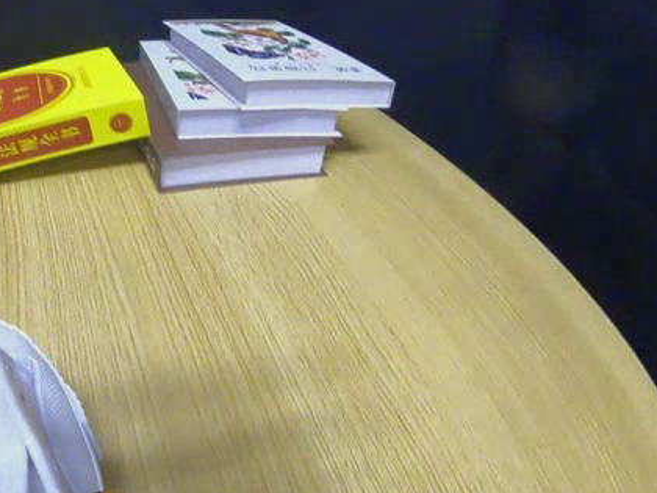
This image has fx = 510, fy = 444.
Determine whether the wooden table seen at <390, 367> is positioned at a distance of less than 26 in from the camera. yes
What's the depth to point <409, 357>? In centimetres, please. about 31.7 cm
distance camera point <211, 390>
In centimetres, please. about 25.7 cm
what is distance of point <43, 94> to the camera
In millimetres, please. about 384 mm
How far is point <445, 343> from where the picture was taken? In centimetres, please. about 33.6 cm
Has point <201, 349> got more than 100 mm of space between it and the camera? yes
